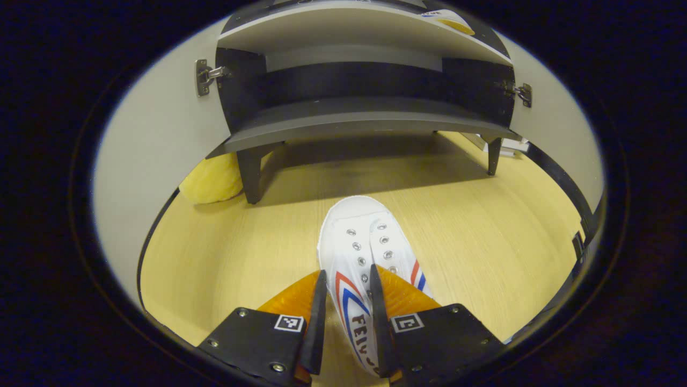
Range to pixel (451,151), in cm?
33.8 centimetres

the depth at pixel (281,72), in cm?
26.9 centimetres

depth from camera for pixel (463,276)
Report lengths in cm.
14.2 centimetres

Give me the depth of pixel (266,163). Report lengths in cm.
35.0 centimetres

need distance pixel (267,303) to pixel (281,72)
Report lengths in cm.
44.3 centimetres

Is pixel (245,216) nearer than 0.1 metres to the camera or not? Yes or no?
no

